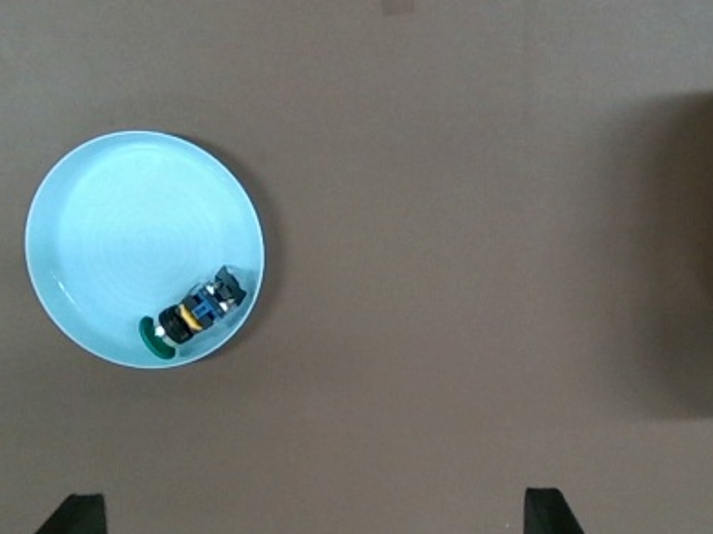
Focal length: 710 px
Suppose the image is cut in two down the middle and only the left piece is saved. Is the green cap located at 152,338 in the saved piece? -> yes
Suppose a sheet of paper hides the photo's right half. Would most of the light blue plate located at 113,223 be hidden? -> no
